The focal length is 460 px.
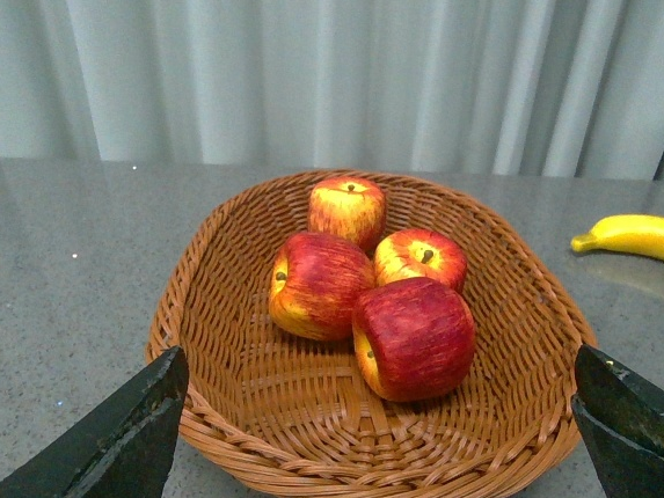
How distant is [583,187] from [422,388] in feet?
1.697

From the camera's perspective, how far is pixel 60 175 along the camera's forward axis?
0.617m

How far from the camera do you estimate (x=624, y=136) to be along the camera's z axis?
654 millimetres

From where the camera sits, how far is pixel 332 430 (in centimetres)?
25.2

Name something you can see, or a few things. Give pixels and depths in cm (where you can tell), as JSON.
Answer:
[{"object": "apples", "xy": [415, 337], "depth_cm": 23.4}, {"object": "apple basket", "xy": [252, 436]}]

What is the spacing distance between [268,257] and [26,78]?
19.14 inches

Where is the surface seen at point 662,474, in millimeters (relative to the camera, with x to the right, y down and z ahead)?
(53, 36, 73)

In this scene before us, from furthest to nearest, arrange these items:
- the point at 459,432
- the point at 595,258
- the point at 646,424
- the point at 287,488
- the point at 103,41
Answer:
the point at 103,41 → the point at 595,258 → the point at 459,432 → the point at 287,488 → the point at 646,424

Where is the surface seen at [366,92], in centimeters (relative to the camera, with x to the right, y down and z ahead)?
(4.8, -21.9, 64.7)

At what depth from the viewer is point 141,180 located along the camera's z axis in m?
0.608

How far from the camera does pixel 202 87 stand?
62.2cm

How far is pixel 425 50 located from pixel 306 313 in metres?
0.459

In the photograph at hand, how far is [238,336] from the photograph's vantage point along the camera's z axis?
312mm

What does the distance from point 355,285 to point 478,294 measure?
11.4cm

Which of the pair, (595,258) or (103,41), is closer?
(595,258)

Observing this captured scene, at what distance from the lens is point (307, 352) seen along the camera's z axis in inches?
12.09

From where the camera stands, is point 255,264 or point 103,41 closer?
point 255,264

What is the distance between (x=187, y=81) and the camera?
0.636m
